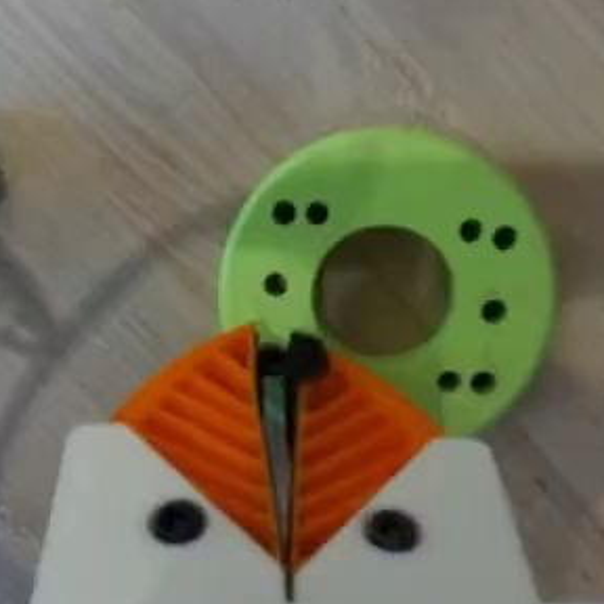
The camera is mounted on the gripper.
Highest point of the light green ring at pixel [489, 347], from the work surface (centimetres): 5.7
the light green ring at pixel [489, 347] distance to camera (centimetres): 16.6
